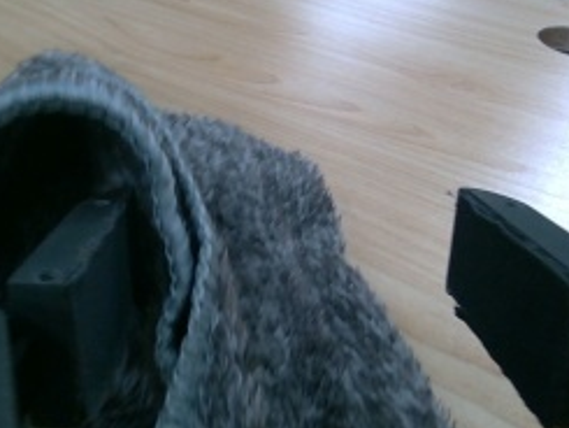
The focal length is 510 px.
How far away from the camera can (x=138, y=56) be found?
0.29 m

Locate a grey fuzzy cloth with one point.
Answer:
(228, 296)

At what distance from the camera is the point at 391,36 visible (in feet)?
1.07

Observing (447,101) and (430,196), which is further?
(447,101)

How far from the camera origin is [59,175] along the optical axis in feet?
0.36

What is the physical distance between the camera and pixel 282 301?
111mm

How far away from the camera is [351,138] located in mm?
242

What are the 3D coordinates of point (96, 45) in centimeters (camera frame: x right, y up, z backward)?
(-11.6, 10.4, -30.0)

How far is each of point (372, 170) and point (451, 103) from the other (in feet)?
0.26

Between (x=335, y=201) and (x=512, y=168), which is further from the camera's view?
(x=512, y=168)

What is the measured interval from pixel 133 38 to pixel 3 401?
11.70 inches

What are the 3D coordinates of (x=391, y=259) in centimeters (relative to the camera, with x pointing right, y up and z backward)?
(3.9, -1.6, -18.9)

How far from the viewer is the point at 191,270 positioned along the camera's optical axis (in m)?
0.09

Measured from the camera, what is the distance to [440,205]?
0.21m

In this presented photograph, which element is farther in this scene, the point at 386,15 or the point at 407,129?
the point at 386,15

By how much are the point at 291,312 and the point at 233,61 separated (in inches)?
8.46

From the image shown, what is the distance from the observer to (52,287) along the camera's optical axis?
6.4cm
